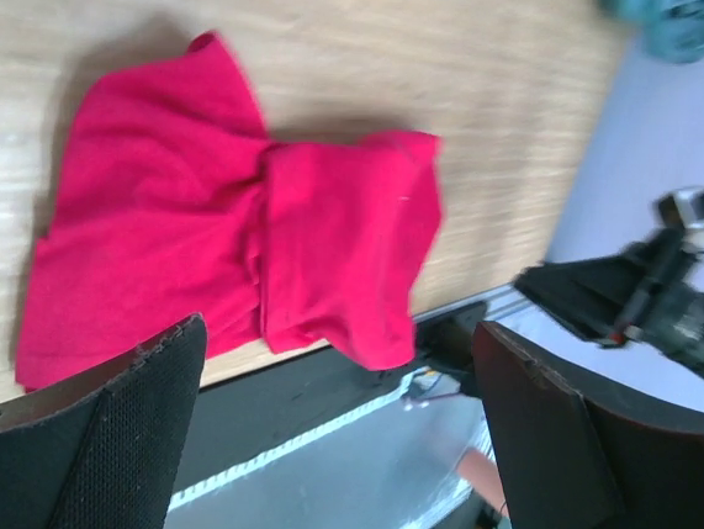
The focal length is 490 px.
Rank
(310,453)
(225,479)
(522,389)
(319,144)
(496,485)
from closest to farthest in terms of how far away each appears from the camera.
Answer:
(522,389), (319,144), (225,479), (310,453), (496,485)

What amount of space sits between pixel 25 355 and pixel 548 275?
369mm

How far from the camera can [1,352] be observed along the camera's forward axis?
0.280m

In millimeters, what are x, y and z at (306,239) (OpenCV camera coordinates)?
(-33, -18, 355)

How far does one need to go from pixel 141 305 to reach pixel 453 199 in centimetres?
33.4

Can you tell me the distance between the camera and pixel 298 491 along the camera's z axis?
570 millimetres

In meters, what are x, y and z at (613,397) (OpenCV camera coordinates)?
(0.045, 0.023, 0.082)

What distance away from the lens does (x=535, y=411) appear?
10.2cm

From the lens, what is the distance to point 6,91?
8.97 inches

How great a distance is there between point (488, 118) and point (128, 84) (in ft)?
1.181

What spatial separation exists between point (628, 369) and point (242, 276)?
0.685 m

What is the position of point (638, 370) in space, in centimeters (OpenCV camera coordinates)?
(45.1, 16.7, 75.4)

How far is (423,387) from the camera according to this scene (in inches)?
25.89

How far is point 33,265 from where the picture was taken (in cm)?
26.2

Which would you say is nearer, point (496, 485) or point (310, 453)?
point (310, 453)

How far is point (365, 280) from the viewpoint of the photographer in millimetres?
374

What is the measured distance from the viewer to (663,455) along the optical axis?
0.061 metres

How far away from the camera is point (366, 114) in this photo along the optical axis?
38.3cm

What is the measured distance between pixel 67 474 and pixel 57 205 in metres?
0.223

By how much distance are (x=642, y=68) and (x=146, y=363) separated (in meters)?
0.768

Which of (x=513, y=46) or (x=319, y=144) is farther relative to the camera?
(x=513, y=46)

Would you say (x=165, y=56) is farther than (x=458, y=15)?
No

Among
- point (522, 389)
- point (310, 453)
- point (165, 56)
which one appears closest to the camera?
point (522, 389)
